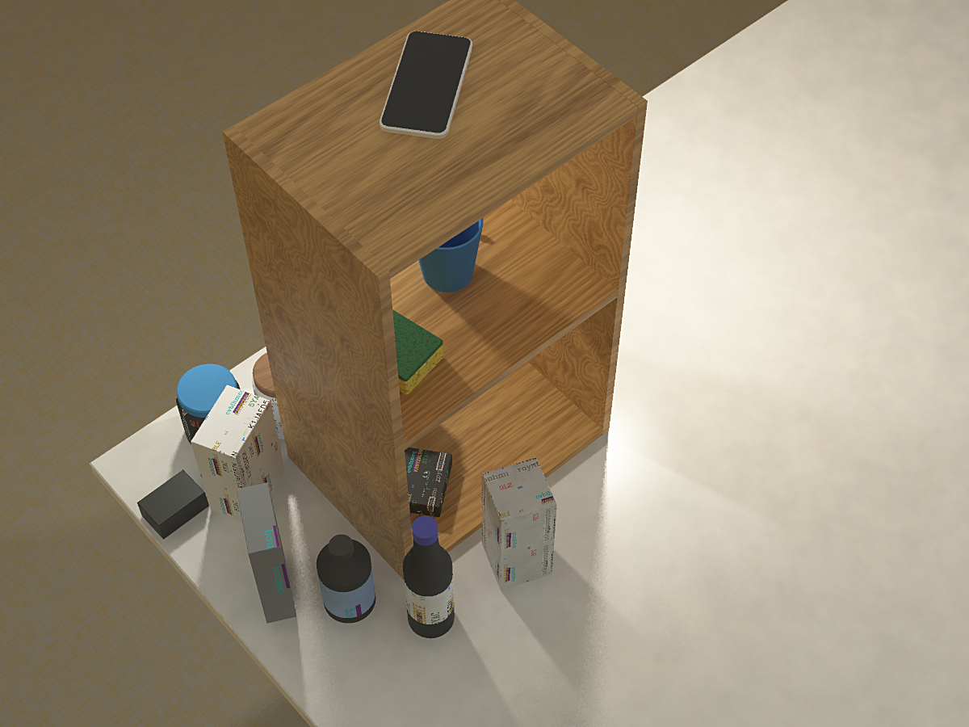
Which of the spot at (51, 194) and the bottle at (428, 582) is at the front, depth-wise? The bottle at (428, 582).
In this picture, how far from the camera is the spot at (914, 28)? 2.57 m.
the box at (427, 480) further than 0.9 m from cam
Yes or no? Yes.
